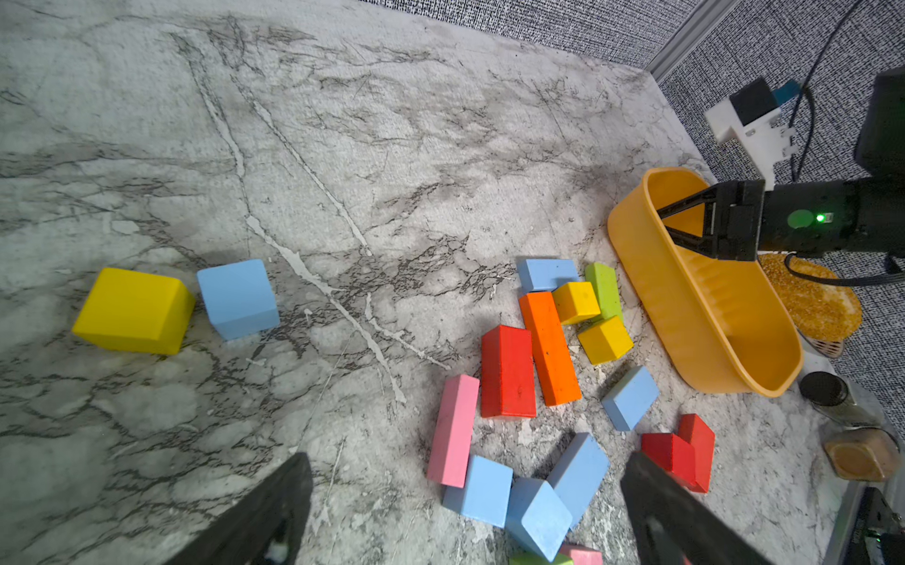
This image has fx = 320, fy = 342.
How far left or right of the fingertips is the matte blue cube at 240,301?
11.4 centimetres to the left.

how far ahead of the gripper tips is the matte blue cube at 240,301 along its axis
Approx. 8.0 centimetres.

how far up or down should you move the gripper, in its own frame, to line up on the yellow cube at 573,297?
4.1 centimetres down.

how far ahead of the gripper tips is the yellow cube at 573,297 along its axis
Approx. 17.4 centimetres.

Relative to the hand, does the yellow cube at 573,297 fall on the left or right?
Right.

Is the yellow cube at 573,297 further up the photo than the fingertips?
Yes.

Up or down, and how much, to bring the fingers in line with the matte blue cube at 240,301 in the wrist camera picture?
0.8 centimetres up.

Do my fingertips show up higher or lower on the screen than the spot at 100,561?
Higher.

